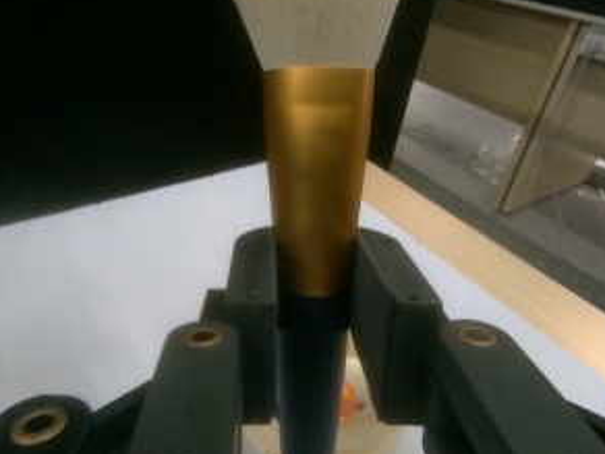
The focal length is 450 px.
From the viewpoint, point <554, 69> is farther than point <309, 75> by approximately 139.8 cm.
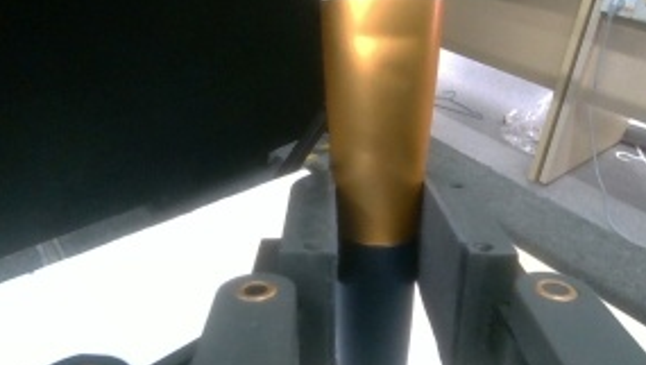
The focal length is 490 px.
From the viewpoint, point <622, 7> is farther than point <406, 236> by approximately 122.2 cm.
